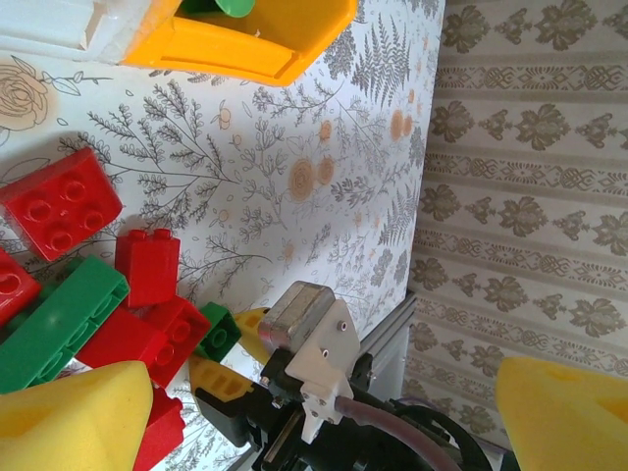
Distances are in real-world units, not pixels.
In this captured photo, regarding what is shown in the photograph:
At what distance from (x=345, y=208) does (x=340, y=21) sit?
0.760ft

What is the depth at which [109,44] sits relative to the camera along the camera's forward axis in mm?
150

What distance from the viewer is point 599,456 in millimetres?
61

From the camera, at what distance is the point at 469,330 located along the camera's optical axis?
2.349 ft

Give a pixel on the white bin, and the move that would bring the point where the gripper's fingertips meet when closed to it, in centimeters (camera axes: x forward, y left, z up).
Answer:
[39, 24], offset (3.9, 9.9, 10.9)

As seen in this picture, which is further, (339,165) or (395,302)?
(395,302)

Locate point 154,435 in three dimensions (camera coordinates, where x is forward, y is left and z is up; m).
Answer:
(0.224, 0.096, -0.118)

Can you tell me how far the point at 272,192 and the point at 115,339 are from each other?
163 millimetres

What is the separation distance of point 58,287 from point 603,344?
727mm

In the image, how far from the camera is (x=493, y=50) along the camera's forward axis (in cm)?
58.3

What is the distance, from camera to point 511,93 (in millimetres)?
583

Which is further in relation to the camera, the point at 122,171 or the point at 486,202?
the point at 486,202

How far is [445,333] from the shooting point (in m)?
0.743

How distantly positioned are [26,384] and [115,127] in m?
0.125

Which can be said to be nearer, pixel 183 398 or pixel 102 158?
pixel 102 158

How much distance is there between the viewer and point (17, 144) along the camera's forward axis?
0.163 meters

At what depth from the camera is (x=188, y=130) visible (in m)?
0.235

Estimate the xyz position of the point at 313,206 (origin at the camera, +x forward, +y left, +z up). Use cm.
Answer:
(37.4, 0.4, 2.9)
